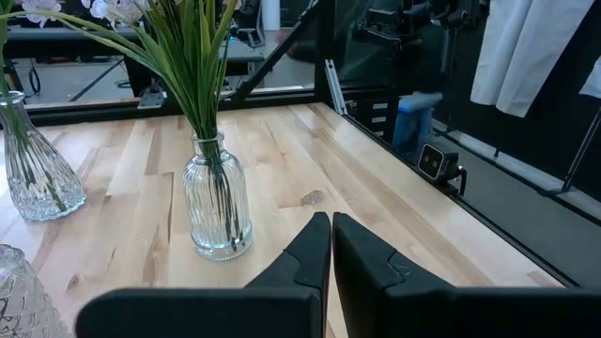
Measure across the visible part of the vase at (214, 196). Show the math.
Real size: about 5.8 cm
Edges: (186, 201), (246, 192)
Size in the image = sqrt((246 - 186)^2 + (201 - 192)^2) = 61 px
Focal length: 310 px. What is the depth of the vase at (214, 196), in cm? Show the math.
Depth = focal length * real size / size in the image = 310 * 5.8 / 61 = 29.5 cm
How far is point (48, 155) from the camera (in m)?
0.359
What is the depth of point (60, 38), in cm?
83.9
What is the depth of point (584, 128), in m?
1.586
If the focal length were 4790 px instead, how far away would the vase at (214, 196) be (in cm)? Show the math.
Depth = focal length * real size / size in the image = 4790 * 5.8 / 61 = 455.4 cm
